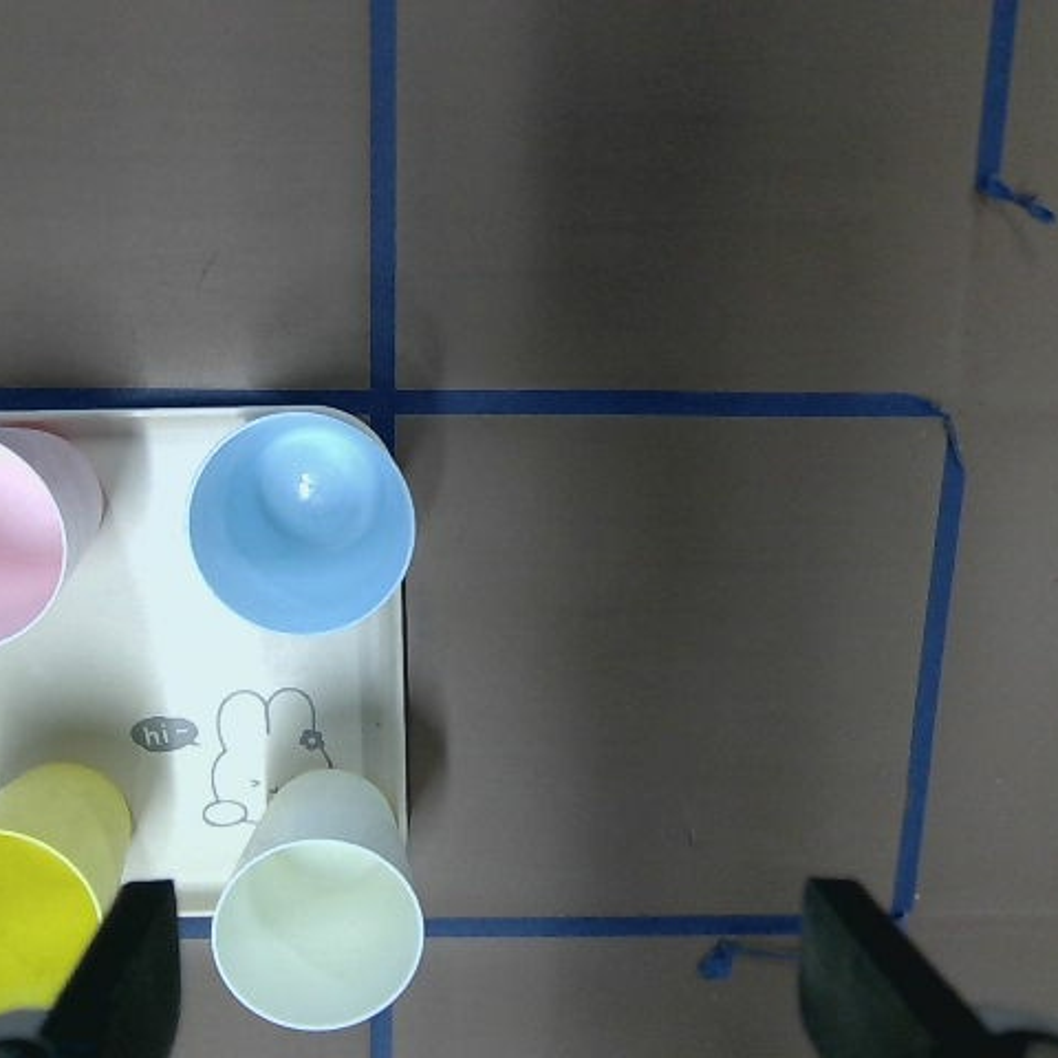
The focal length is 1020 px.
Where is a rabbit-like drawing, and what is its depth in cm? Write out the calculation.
Location: (261, 728)
Edge pixels: (216, 759), (326, 753)
Size in pixels = sqrt((326 - 216)^2 + (759 - 753)^2) = 110 px
Physical size: about 4.8 cm
Distance from the camera = focal length * physical size / size in pixels = 1020 * 4.8 / 110 = 44.5 cm
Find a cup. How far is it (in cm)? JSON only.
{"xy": [318, 920], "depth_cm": 43.3}
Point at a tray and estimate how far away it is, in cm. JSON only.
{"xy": [137, 682], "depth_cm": 44.0}
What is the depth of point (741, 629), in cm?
44.3
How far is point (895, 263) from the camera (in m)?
0.411
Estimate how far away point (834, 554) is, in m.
0.437
